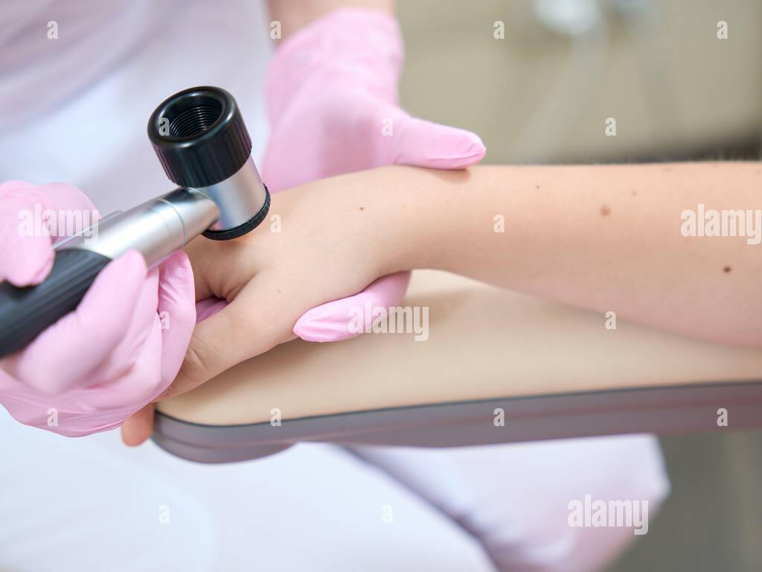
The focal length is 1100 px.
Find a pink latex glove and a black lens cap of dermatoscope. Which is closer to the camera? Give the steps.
Pink latex glove: pixel (348, 129), depth: about 54.3 cm
Black lens cap of dermatoscope: pixel (200, 137), depth: about 39.8 cm
Depths: 39.8 < 54.3
Answer: black lens cap of dermatoscope
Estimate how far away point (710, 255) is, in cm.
48.3
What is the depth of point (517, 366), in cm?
49.8
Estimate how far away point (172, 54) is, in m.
0.644
